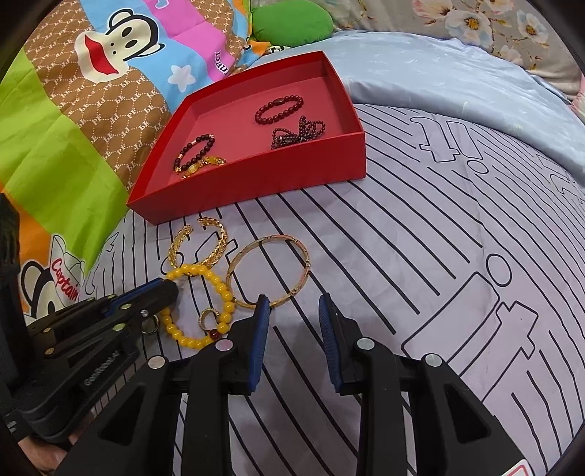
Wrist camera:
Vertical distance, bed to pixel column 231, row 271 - 0 millimetres.
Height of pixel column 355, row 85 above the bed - 26 millimetres.
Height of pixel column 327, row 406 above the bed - 0 millimetres.
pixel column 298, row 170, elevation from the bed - 24 millimetres.
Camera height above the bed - 132 millimetres.
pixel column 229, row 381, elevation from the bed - 61 millimetres.
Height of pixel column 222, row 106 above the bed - 30 millimetres.
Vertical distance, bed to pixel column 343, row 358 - 48 millimetres.
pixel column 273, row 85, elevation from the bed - 38 millimetres.
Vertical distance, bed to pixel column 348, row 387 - 51 millimetres.
